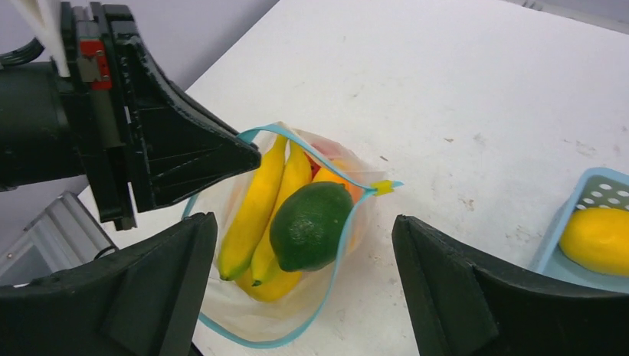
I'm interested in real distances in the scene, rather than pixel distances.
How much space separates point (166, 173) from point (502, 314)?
17.8 centimetres

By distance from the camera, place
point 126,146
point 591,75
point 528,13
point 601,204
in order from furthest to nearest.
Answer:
point 528,13 → point 591,75 → point 601,204 → point 126,146

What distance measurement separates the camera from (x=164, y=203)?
19.7 centimetres

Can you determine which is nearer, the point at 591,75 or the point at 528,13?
the point at 591,75

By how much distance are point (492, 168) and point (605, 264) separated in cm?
15.5

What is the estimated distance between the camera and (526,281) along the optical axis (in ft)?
0.239

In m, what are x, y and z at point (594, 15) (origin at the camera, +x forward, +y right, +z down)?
(0.509, 0.428, -0.248)

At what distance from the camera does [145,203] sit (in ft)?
0.613

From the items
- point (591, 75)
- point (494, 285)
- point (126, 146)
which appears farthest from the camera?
point (591, 75)

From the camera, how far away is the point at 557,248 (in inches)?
14.44

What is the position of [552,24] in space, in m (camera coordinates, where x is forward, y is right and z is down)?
(0.511, 0.365, -0.235)

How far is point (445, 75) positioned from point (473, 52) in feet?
0.204

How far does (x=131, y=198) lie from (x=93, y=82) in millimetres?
67

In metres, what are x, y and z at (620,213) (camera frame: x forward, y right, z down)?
(0.322, 0.296, 0.035)

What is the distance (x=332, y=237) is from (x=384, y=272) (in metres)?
0.169

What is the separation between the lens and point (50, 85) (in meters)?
0.144

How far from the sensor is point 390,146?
0.476 meters

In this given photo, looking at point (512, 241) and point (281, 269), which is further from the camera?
point (512, 241)

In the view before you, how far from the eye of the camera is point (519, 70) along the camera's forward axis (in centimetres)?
48.6

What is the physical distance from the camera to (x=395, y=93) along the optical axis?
0.515m

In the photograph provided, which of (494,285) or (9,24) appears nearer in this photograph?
(494,285)

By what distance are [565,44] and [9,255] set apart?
93.6cm

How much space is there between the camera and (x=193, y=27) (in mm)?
588
